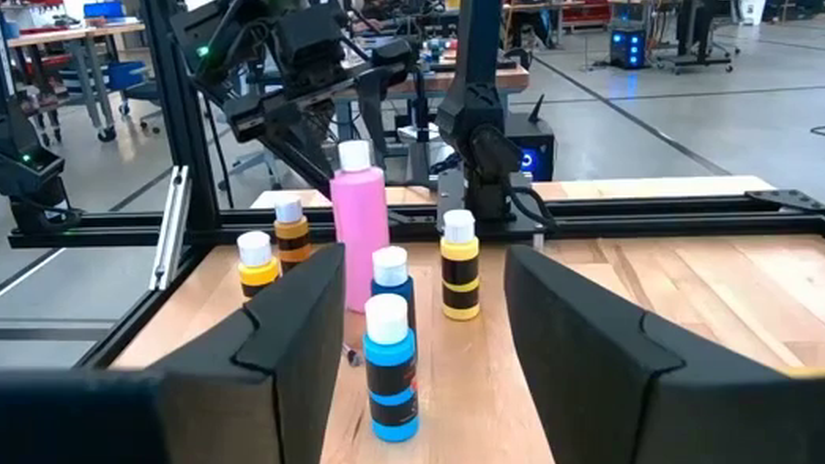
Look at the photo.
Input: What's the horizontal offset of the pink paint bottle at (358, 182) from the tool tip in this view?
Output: 3.2 cm to the left
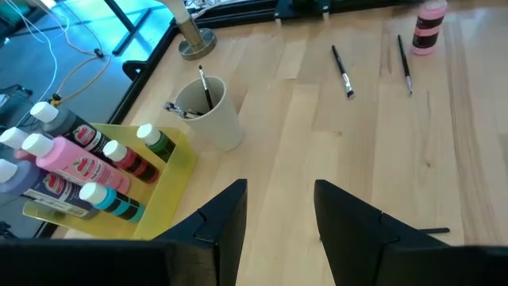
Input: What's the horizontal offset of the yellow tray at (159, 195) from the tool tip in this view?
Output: 14.9 cm to the left
